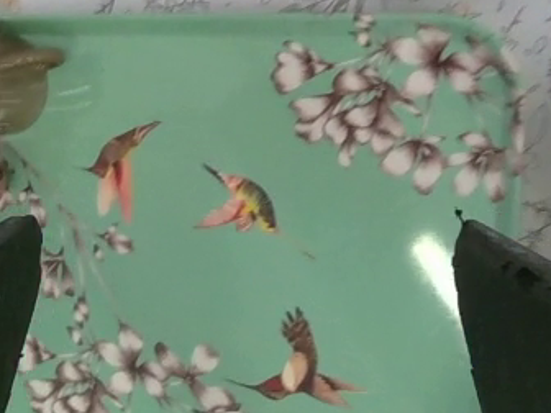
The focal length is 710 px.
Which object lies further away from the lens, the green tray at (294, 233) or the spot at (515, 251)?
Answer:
The green tray at (294, 233).
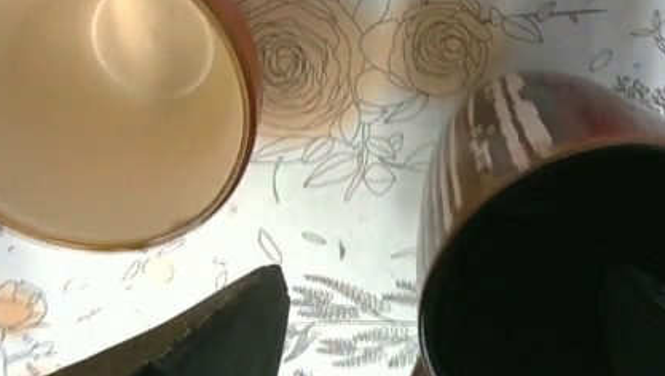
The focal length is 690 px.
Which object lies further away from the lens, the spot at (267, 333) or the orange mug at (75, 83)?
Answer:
The orange mug at (75, 83).
